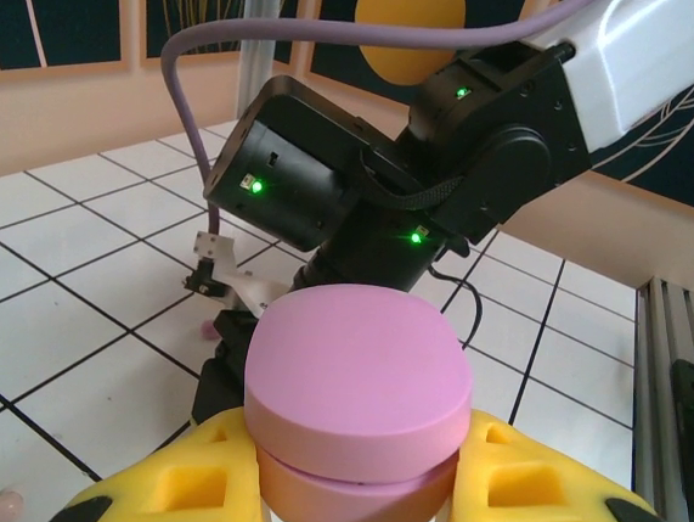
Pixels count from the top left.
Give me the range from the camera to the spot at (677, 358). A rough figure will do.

21 inches

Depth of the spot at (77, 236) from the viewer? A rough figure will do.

19 inches

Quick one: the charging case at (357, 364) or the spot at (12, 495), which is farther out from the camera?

the spot at (12, 495)

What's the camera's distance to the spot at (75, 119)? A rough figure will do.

24 inches

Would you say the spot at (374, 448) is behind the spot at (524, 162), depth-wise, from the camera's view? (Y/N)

N

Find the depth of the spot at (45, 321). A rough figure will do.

15 inches

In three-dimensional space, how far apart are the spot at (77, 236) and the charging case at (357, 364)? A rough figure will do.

19 inches

